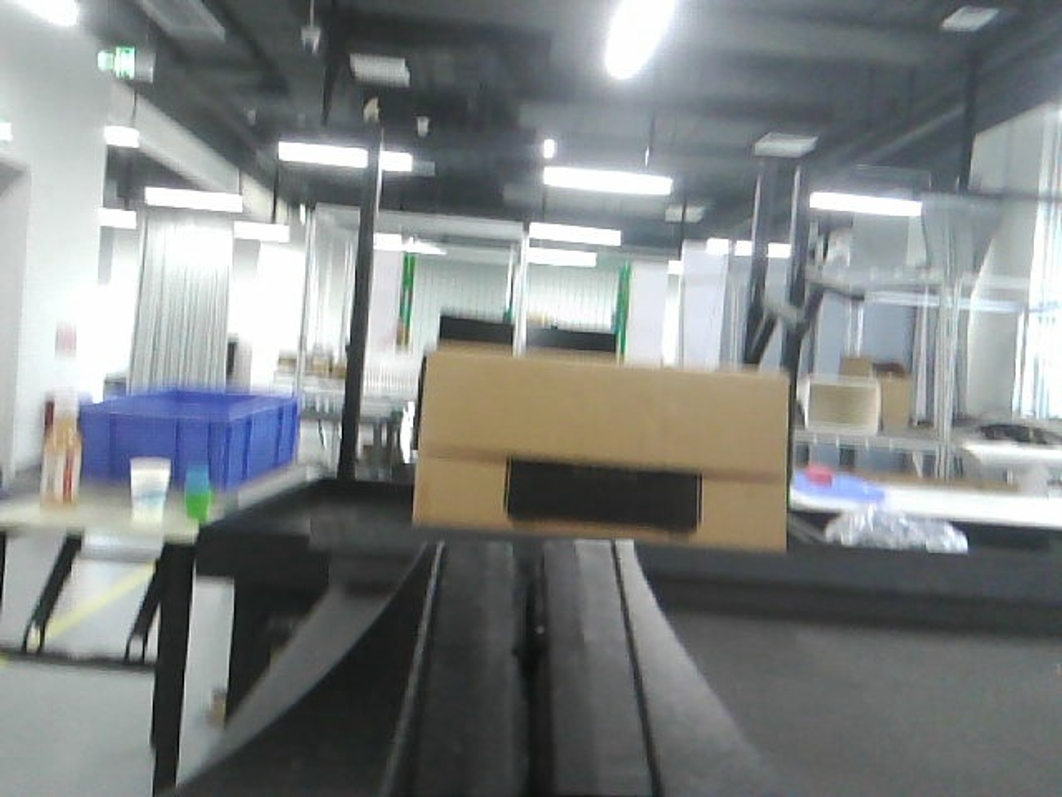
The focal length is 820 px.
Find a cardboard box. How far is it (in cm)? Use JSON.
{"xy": [598, 454], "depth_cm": 99.8}
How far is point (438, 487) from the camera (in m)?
0.991
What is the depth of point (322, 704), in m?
0.077
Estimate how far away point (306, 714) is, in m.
0.076
